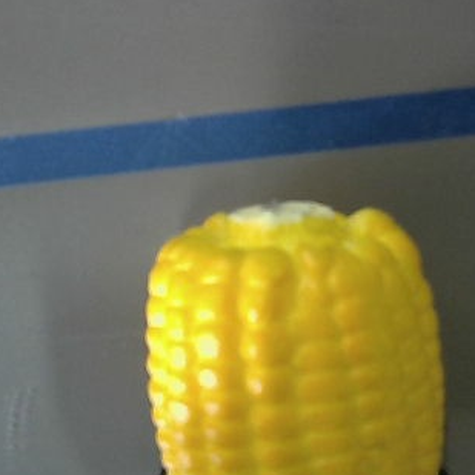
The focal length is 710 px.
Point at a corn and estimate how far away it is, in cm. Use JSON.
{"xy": [295, 391], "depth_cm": 10.6}
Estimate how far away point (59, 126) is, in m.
0.14
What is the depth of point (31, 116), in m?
0.14
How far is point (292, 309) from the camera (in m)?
0.11
